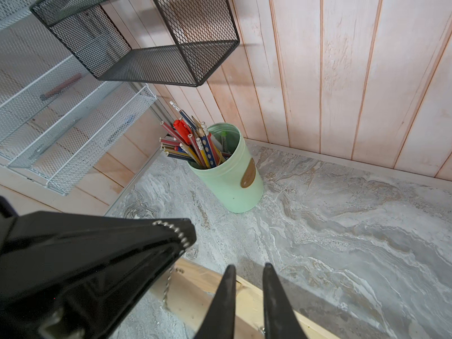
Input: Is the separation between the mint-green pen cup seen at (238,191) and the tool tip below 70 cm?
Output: yes
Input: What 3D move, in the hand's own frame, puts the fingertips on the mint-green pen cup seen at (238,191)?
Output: left by 2.7 cm, down by 11.1 cm, forward by 24.0 cm
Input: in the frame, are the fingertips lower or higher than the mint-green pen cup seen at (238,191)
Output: lower
